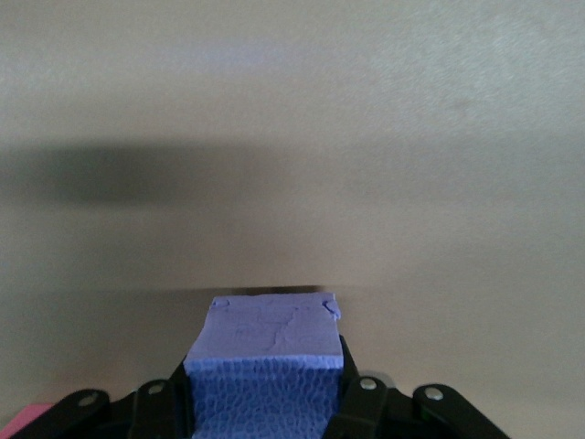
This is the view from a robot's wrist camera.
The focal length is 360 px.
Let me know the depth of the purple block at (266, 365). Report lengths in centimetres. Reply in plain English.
The purple block at (266, 365) sits 12.0cm from the camera.
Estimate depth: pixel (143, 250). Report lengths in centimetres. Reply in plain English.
Pixel (143, 250) is at a depth of 18.6cm.
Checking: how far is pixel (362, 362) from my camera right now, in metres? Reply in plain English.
Seen from the camera, pixel (362, 362) lies at a depth of 0.202m.
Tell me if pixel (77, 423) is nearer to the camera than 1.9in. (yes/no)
no
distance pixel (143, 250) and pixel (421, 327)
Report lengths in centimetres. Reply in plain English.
From pixel (143, 250) to pixel (421, 327) it is 15.7cm.
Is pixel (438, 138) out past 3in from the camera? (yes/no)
yes
